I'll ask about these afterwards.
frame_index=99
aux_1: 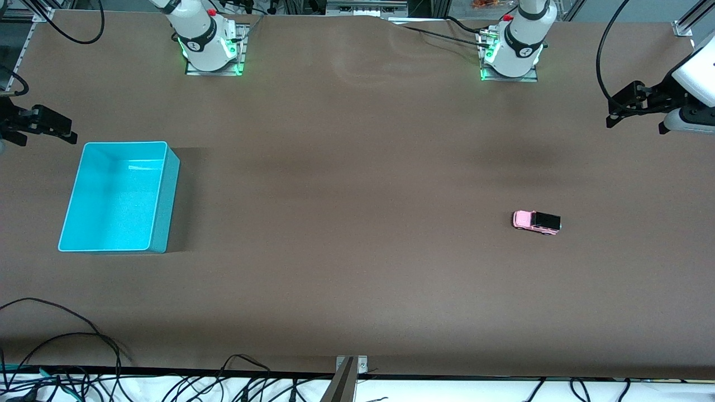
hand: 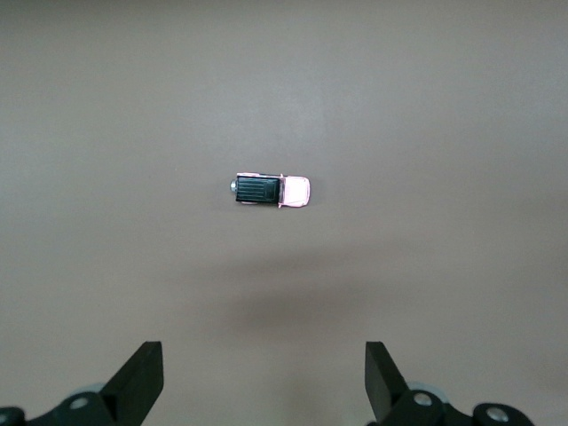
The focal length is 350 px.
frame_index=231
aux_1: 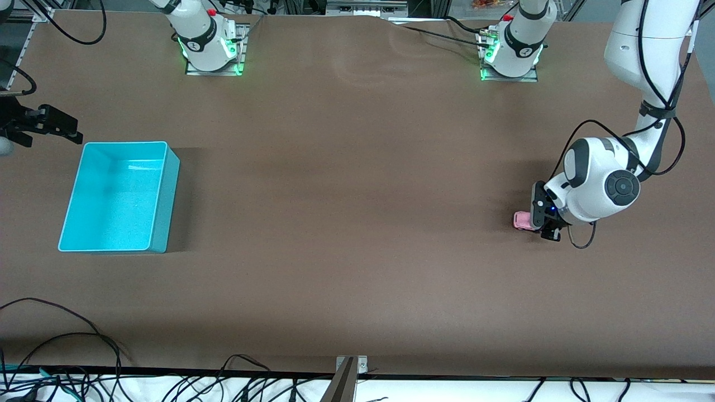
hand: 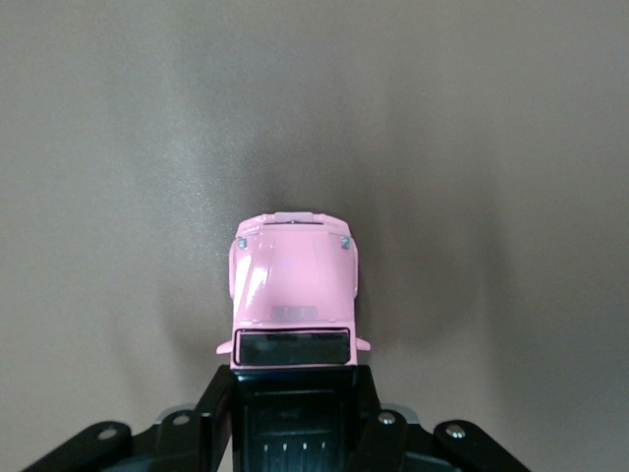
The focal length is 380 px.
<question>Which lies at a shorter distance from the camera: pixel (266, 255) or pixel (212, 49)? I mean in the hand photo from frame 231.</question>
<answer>pixel (266, 255)</answer>
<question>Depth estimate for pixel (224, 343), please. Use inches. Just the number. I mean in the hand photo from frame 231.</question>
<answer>6.4</answer>
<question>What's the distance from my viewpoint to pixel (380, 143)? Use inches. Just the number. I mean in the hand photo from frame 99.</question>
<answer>23.4</answer>
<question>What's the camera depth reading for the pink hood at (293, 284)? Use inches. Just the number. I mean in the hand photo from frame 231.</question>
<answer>5.4</answer>
